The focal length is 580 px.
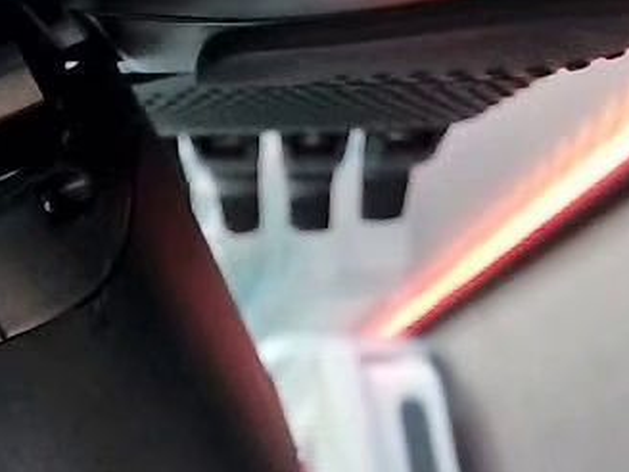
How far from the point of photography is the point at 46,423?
6.7 cm

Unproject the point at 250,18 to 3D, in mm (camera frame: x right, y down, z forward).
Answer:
(-7, -21, 60)

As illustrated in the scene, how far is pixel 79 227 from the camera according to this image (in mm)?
62

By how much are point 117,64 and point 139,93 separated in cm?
1.0

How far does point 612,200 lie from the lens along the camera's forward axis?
963 mm

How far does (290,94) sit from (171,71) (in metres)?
0.02

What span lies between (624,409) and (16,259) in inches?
40.82

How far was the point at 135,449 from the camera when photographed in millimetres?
71

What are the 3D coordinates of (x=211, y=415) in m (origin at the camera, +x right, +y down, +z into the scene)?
(-0.014, 0.024, 0.075)

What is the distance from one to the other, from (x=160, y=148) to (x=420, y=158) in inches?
2.72

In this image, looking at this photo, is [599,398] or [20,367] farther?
[599,398]

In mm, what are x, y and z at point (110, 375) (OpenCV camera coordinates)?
(-25, 17, 67)

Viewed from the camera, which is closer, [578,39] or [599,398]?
[578,39]

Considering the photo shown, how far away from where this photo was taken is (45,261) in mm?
60

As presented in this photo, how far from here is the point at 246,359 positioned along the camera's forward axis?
0.08m

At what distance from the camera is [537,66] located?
70 mm

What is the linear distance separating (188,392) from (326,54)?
4.3cm

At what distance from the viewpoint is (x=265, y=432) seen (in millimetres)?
82

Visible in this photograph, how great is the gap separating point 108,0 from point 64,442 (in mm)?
51

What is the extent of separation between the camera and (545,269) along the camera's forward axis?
107.8cm
